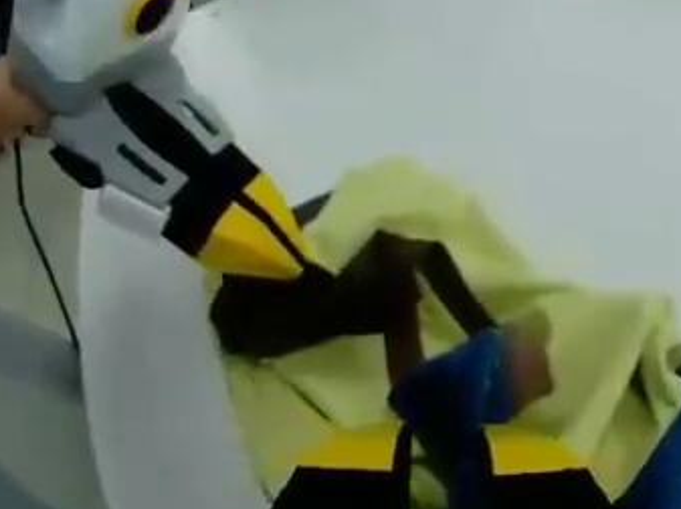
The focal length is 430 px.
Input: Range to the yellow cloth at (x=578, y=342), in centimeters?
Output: 15cm.
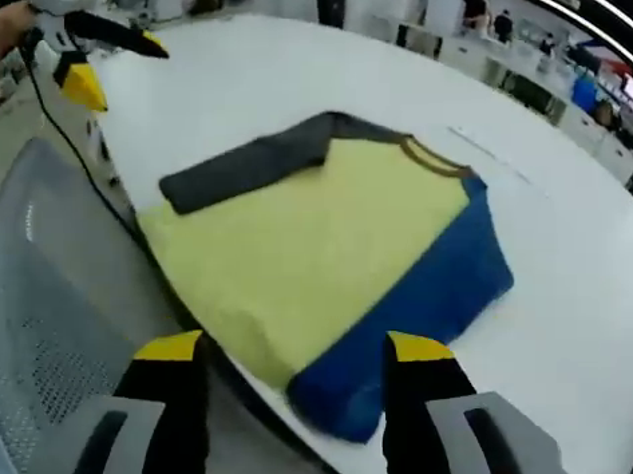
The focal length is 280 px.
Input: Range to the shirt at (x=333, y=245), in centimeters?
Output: 30cm.
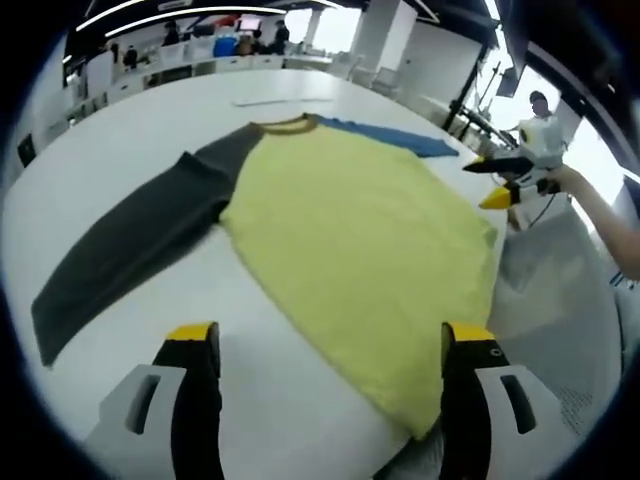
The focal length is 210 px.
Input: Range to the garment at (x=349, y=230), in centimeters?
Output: 21cm.
